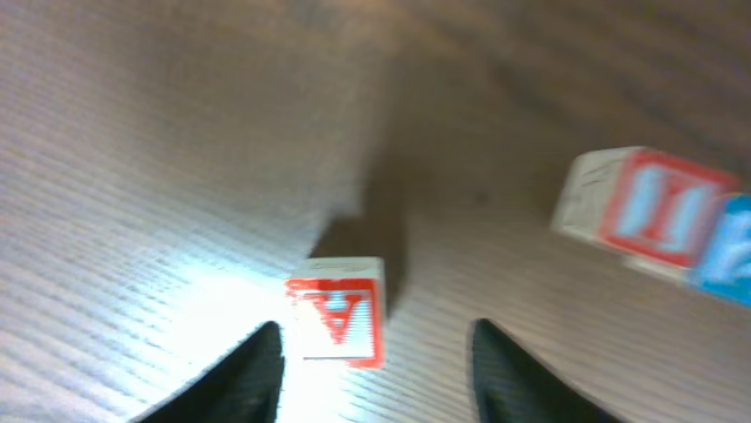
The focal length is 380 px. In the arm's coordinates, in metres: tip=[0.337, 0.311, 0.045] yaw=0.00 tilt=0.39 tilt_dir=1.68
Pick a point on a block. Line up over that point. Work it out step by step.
Block: pixel (335, 286)
Where the gripper would land: (374, 318)
Gap right in the picture ≈ -0.013 m
Gap up in the picture ≈ 0.010 m
Picture right, in the arm's axes = (cos(yaw), sin(yaw)) = (cos(0.00), sin(0.00)) = (1.000, 0.000)
Picture up, in the arm's axes = (-sin(yaw), cos(yaw)) = (0.000, 1.000)
Move = gap right × picture right + gap up × picture up = -0.013 × (1.000, 0.000) + 0.010 × (0.000, 1.000) = (-0.013, 0.010) m
New position = tip + move = (0.337, 0.311) + (-0.013, 0.010) = (0.324, 0.321) m
Length of the move = √((-0.013)² + 0.010²) = 0.016 m
Already lined up (within 0.02 m)? 0.016 < 0.02, so yes
